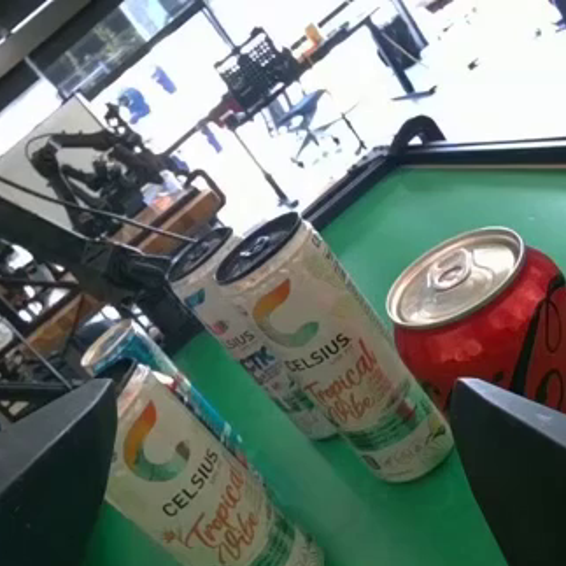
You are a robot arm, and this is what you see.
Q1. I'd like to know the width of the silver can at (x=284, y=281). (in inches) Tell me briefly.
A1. 2 in or so.

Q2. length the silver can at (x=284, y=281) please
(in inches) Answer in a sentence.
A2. It's 7 in long.

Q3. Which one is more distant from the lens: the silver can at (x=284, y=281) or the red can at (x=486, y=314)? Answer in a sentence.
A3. I think the silver can.

